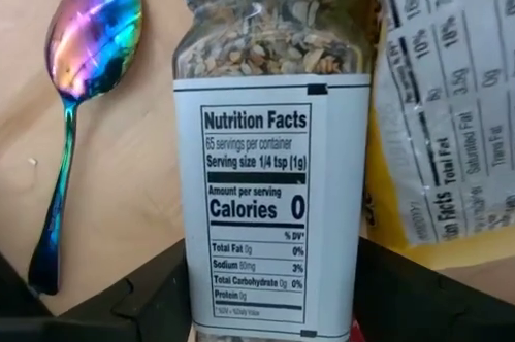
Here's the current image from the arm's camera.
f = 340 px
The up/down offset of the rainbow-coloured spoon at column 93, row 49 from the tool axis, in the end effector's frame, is 6.0 cm up.
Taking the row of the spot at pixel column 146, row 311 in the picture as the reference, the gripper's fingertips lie above it.
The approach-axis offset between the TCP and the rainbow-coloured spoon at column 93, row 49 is 2.2 cm.
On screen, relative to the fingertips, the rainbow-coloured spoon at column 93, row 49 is higher.
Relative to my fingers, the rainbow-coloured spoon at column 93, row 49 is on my left.
